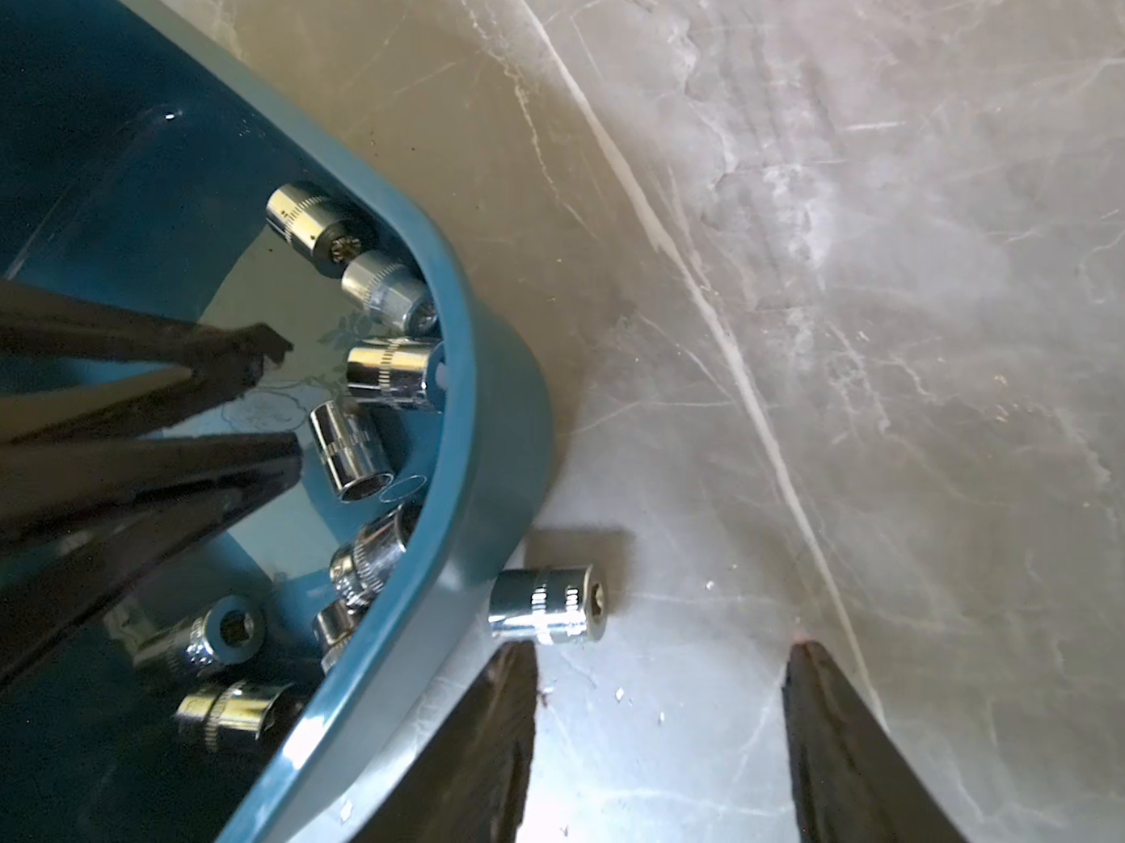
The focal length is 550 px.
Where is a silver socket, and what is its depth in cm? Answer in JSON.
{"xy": [545, 606], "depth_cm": 13.4}
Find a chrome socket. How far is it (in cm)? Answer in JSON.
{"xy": [393, 366], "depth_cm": 14.8}
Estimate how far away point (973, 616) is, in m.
0.128
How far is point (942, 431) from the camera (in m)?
0.137
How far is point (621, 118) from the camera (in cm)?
17.4
